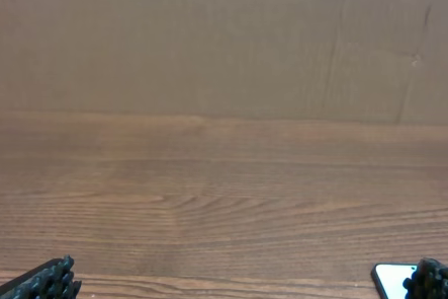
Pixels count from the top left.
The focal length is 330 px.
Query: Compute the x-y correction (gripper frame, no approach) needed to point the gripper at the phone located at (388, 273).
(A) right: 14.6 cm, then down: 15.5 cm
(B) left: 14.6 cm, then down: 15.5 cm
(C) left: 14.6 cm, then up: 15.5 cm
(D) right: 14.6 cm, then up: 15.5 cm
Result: A
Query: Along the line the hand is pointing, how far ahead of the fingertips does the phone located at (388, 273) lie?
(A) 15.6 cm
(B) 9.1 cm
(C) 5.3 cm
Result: A
